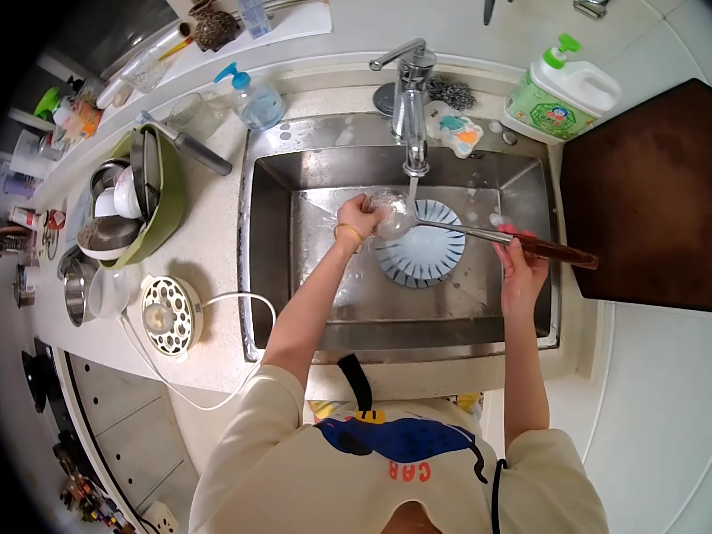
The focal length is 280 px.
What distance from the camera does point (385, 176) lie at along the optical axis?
688 mm

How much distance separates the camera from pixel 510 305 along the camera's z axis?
336 millimetres

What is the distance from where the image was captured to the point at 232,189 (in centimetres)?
48.1

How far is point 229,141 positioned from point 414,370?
22.51 inches

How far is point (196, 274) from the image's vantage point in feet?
1.578

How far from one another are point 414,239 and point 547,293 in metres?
0.312

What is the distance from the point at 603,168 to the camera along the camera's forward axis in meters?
0.288

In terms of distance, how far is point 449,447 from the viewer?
234mm

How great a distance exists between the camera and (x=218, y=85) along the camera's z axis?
17.82 inches

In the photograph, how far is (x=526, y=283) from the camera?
1.041 feet

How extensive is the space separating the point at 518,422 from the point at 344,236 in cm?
40.0

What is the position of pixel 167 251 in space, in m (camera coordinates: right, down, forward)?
(-0.411, -0.040, 0.492)

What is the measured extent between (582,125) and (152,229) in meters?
0.875

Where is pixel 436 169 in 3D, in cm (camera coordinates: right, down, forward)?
(24.2, -30.7, 79.5)

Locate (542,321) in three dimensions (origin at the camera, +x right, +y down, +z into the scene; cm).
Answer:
(35.3, 10.1, 43.0)

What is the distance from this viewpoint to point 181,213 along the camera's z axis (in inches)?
19.04
